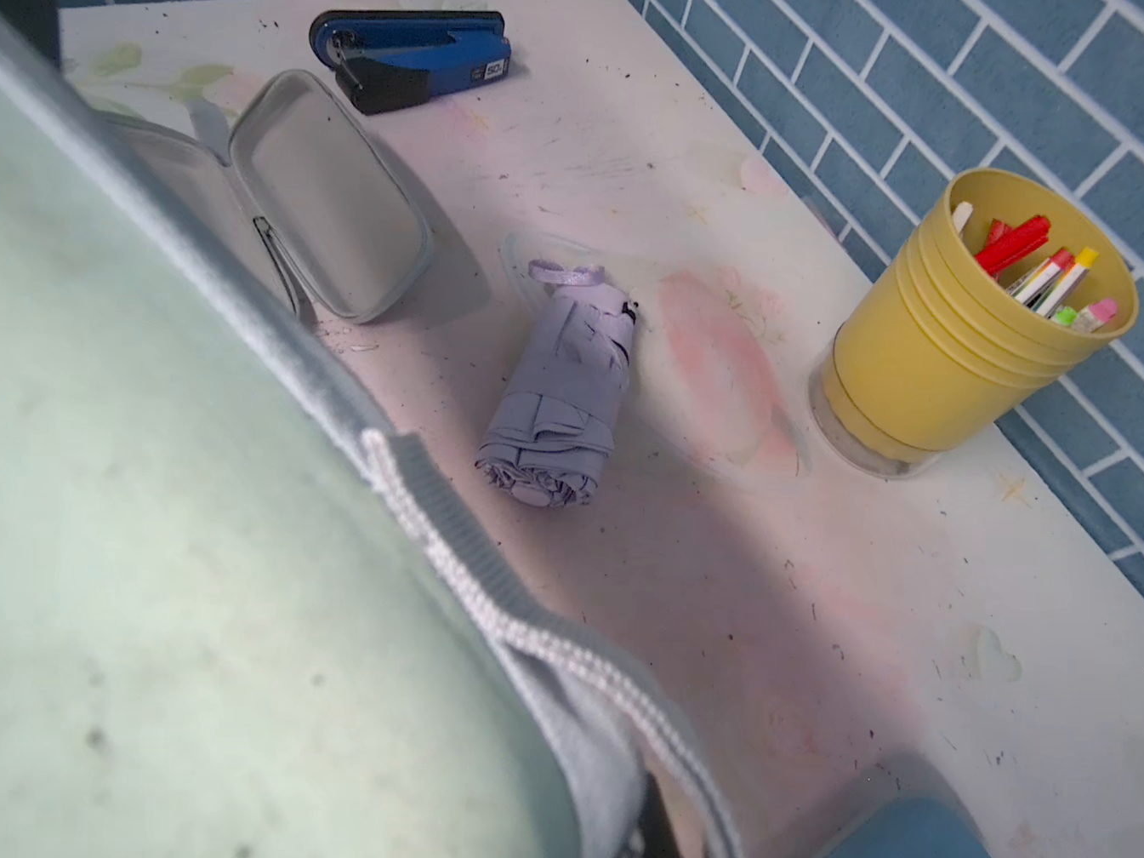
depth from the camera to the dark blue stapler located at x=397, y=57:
46 centimetres
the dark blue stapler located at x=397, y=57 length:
15 centimetres
